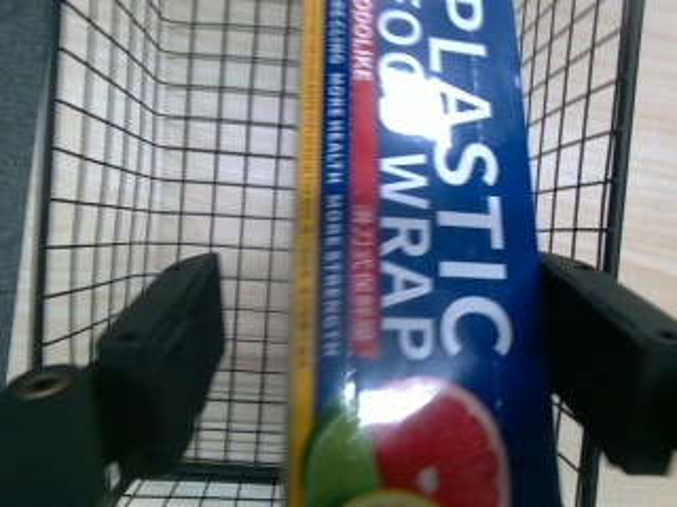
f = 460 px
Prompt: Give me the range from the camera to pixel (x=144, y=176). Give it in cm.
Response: ~17.5 cm

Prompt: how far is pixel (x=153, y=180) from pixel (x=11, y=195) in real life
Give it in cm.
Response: ~77.5 cm

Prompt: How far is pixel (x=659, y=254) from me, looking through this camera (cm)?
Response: ~20.5 cm

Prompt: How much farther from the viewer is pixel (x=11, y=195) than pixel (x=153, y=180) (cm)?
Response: ~59.4 cm

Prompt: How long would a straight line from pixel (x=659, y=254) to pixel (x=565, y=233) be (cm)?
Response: ~4.4 cm

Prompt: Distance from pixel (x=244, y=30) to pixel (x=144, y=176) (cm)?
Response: ~7.3 cm

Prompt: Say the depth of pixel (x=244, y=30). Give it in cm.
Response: ~18.8 cm

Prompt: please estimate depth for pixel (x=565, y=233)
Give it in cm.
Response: ~20.2 cm

